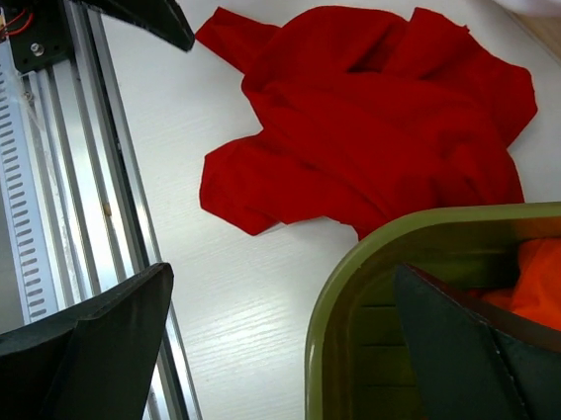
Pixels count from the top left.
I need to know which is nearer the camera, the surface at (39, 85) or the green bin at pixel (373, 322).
green bin at pixel (373, 322)
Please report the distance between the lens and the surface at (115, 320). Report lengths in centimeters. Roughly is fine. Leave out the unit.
10
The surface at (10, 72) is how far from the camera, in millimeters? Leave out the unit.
458
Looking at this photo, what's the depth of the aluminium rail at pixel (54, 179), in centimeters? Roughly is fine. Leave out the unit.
42
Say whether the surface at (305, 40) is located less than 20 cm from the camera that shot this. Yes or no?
No.
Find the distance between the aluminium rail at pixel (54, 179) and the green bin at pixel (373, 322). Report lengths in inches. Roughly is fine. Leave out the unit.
14
